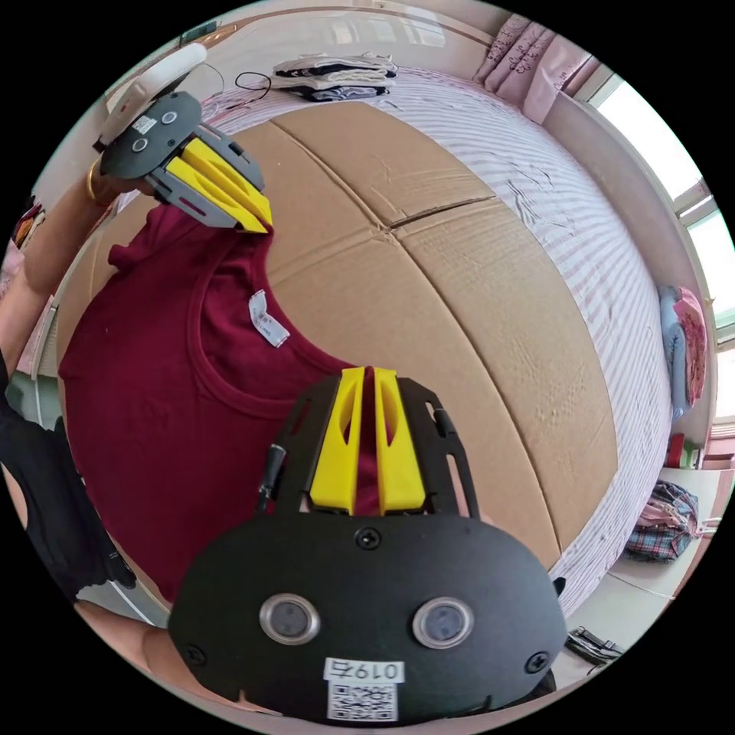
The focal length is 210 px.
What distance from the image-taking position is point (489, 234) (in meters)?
0.269

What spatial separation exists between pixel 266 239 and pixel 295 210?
0.220 ft

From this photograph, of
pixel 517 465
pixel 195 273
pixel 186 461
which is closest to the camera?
pixel 186 461

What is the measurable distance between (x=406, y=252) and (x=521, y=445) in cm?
30.0

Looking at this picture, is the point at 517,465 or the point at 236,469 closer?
the point at 236,469

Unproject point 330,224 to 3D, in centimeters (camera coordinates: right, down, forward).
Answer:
(-5.1, -19.1, 24.1)

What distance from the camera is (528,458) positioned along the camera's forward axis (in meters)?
0.238

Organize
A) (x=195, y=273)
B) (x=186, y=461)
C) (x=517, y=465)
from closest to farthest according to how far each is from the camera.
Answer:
(x=186, y=461), (x=195, y=273), (x=517, y=465)

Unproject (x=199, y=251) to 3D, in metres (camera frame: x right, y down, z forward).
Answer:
(-0.229, -0.160, 0.207)

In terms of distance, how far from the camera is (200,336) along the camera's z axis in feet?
0.650

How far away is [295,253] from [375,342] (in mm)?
148

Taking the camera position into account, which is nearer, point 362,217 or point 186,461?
point 186,461

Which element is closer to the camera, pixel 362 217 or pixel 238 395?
pixel 238 395

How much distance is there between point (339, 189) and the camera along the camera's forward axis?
250 mm

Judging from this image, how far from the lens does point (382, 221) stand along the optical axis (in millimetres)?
250

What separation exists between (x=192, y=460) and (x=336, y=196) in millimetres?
391

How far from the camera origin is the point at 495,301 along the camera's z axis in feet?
0.837

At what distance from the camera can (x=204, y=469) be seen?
0.183 metres

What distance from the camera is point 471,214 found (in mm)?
270

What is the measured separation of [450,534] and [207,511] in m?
0.278

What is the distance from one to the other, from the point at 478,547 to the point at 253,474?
0.222 meters

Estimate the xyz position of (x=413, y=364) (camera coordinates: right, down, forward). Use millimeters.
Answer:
(49, -6, 233)

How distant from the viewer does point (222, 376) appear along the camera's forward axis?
0.197 meters
